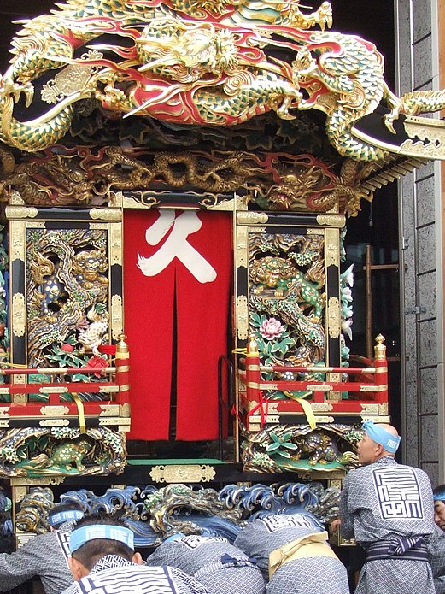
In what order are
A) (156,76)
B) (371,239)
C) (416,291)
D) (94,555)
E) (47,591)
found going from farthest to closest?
(371,239)
(416,291)
(156,76)
(47,591)
(94,555)

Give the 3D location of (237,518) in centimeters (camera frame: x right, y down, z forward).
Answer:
(10, 139, 745)

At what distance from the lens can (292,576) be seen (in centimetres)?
528

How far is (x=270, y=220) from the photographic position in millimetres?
8221

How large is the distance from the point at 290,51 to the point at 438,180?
1896 millimetres

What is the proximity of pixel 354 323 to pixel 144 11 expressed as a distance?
5729 millimetres

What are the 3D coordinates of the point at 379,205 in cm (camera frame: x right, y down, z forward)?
(172, -99, 1329)

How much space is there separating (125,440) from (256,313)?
1.31 metres

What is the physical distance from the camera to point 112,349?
7.69 meters

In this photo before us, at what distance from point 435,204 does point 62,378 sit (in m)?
3.34

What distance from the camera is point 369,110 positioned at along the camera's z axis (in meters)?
7.67

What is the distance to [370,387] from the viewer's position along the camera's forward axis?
7.95 m

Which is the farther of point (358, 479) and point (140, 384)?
point (140, 384)

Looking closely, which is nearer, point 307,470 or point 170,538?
point 170,538

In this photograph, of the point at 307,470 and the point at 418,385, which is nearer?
the point at 307,470

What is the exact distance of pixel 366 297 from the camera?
39.0 ft

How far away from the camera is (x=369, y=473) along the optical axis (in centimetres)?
614

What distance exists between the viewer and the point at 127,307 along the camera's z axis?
7.95 meters

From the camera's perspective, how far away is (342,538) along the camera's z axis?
6539mm

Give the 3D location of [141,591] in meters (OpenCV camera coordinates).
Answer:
(-0.20, 0.71, 2.83)

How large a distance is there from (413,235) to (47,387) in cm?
355

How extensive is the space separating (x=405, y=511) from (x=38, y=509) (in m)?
2.27

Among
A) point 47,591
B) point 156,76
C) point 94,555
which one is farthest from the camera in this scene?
point 156,76
